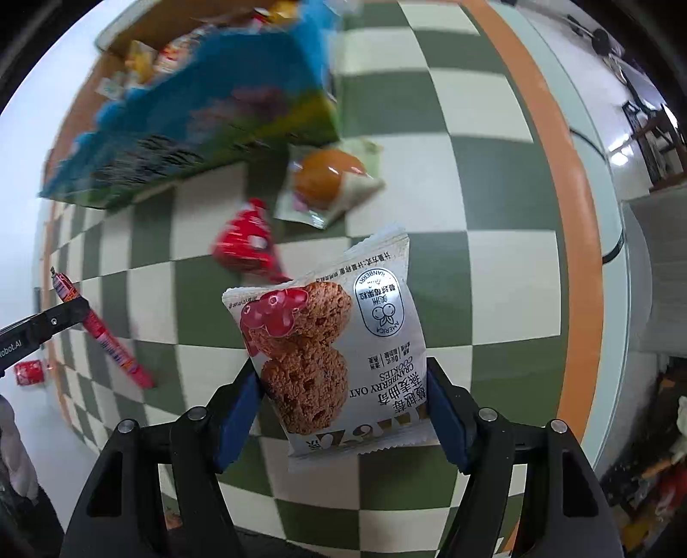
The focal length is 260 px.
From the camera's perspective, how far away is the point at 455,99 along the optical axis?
0.16 meters

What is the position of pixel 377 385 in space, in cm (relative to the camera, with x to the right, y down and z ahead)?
(1.4, 3.8, 10.1)

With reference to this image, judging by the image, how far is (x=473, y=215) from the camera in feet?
0.53

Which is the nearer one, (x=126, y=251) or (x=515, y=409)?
(x=515, y=409)

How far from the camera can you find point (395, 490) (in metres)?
0.17

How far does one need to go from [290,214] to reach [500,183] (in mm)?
156

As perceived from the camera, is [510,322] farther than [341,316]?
Yes

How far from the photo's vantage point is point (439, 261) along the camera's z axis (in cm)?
16.6

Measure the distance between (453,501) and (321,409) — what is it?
19.2 cm

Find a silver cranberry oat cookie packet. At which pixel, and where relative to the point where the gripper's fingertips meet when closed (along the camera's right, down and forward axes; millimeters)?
[334, 355], offset (-4, -12, -30)

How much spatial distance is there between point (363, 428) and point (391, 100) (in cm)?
22.3

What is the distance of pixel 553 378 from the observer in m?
0.15

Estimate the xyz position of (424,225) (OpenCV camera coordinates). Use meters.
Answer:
(0.054, -0.043, 0.167)

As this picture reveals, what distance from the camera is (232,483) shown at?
0.644 feet

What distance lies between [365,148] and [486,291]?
0.434 ft

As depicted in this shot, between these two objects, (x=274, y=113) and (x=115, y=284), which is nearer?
(x=274, y=113)

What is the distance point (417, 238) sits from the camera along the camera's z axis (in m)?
0.17

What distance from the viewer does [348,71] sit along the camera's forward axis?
0.18 m
